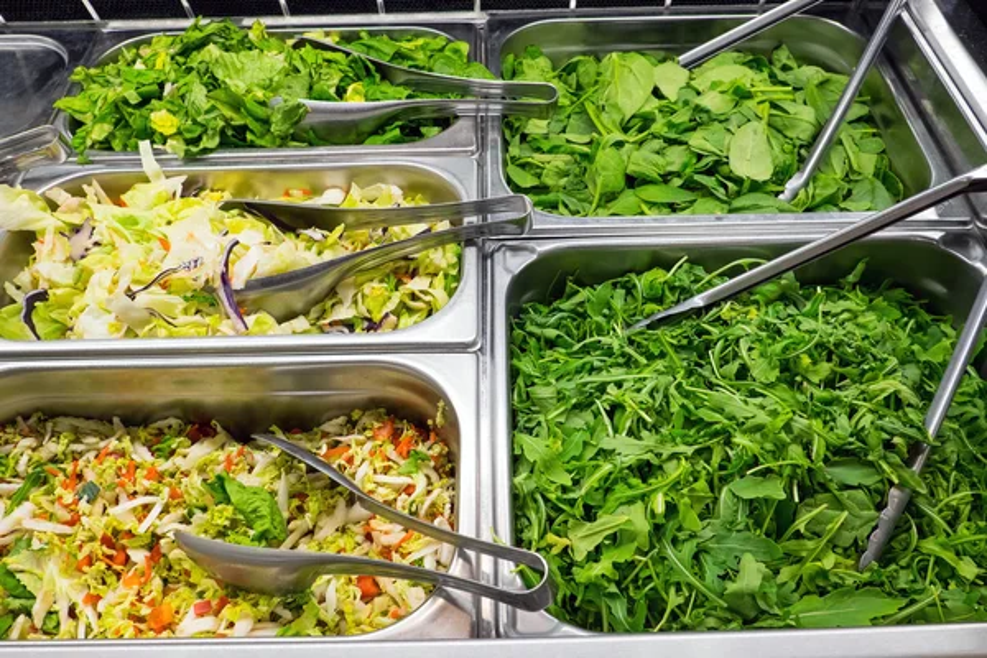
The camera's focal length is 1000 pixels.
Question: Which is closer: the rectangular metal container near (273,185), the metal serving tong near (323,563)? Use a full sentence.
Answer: When the rectangular metal container near (273,185) and the metal serving tong near (323,563) are compared by distance to the camera, the closer is the metal serving tong.

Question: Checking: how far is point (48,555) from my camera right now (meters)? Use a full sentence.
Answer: The estimated depth of point (48,555) from the camera is 0.56 meters.

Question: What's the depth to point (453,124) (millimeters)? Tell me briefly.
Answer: Measured from the camera, point (453,124) is 739 millimeters away.

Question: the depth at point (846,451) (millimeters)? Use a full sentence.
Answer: Relative to the camera, point (846,451) sits at a depth of 565 millimeters.

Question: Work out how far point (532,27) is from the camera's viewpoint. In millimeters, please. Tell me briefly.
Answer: The camera sees point (532,27) at a depth of 797 millimeters.

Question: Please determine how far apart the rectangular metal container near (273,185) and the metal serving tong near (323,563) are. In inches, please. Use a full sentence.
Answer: Measured point to point, the rectangular metal container near (273,185) and the metal serving tong near (323,563) are 12 inches apart.

